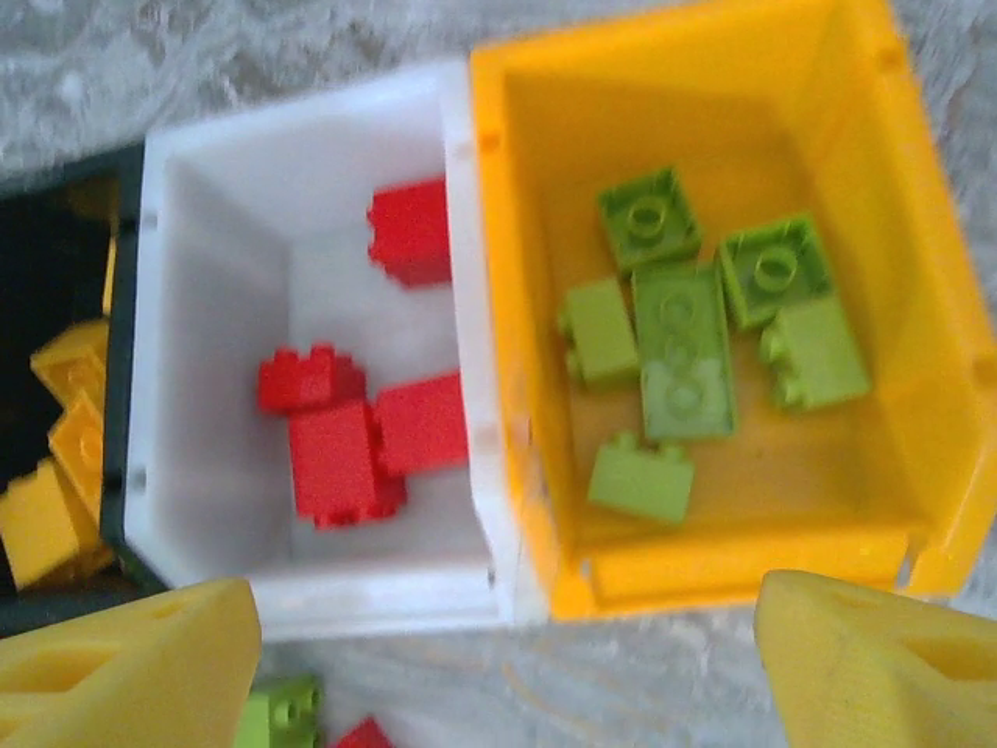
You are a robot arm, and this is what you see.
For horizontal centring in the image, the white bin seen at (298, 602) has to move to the right.
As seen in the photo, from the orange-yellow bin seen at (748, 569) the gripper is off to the left.
